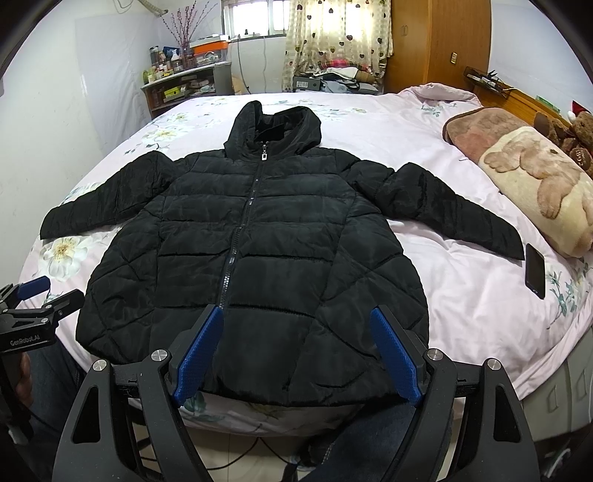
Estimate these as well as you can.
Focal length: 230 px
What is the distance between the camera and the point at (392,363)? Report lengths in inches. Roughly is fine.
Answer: 3 in from the camera.
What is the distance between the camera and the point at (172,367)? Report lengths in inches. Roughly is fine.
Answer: 3 in from the camera.
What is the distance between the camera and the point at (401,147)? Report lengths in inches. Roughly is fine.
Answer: 24 in from the camera.
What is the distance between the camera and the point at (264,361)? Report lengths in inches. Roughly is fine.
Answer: 8 in from the camera.
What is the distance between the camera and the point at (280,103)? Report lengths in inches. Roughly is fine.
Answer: 36 in from the camera.
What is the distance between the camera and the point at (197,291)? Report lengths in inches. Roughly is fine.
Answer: 11 in from the camera.
